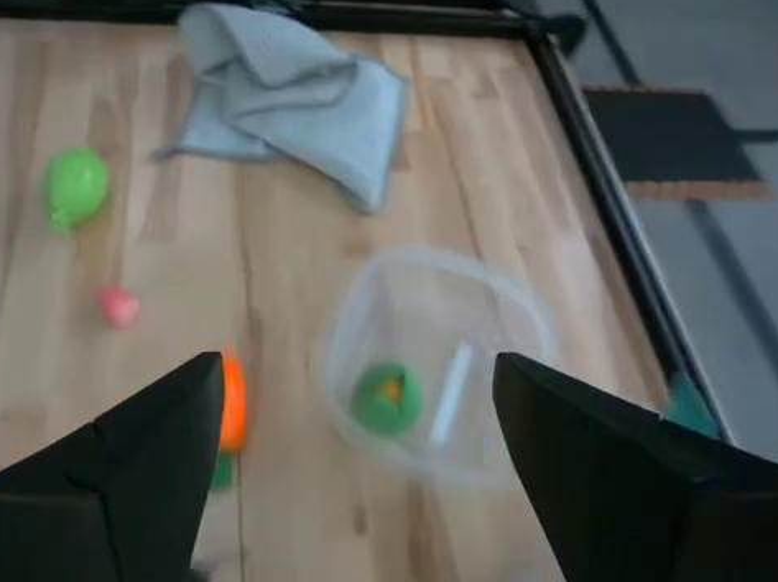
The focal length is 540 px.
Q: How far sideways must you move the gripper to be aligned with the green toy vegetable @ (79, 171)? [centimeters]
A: 20.6 cm left.
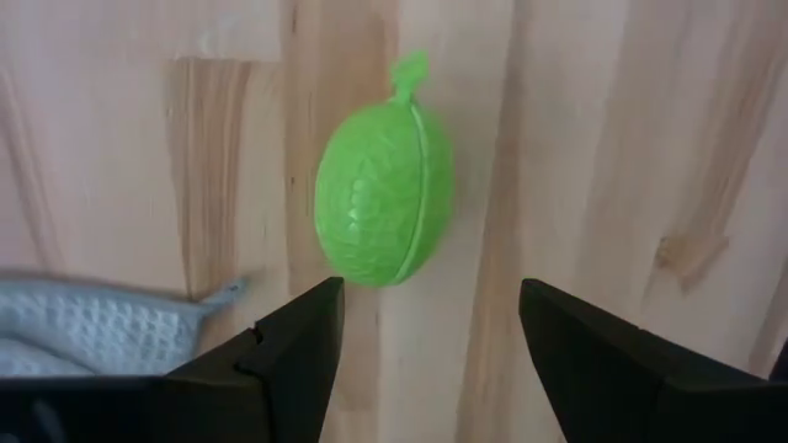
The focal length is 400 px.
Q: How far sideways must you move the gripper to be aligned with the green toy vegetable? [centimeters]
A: 1.5 cm left.
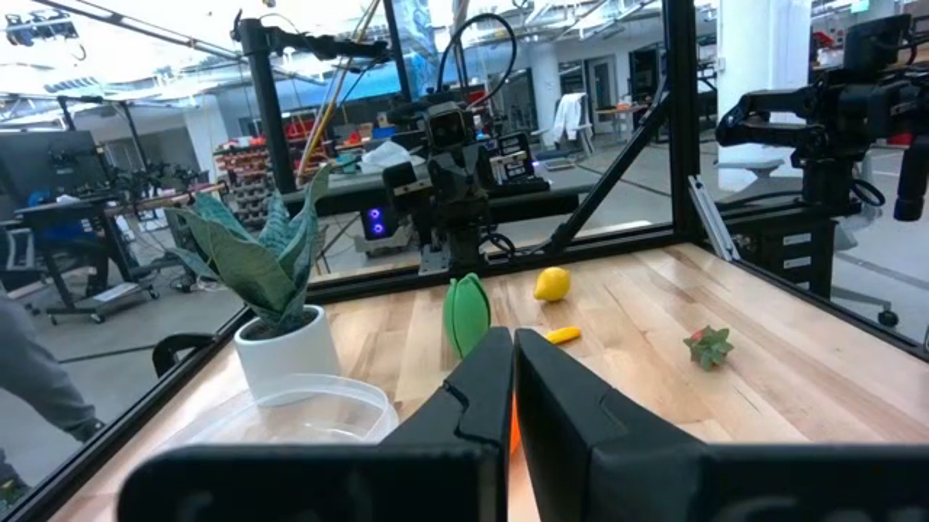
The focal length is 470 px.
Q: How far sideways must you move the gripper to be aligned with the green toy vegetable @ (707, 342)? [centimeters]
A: 20.4 cm right.
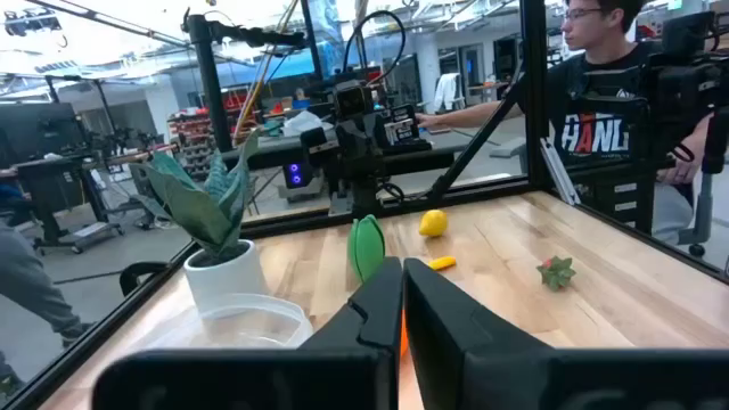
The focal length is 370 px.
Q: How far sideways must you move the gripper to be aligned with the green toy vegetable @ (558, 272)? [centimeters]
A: 20.6 cm right.
